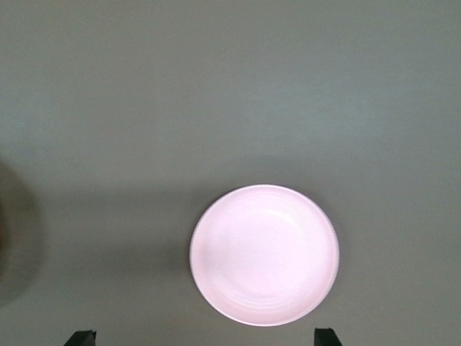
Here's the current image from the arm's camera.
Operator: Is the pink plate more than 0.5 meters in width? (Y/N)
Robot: N.
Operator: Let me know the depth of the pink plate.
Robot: It's 0.512 meters away.
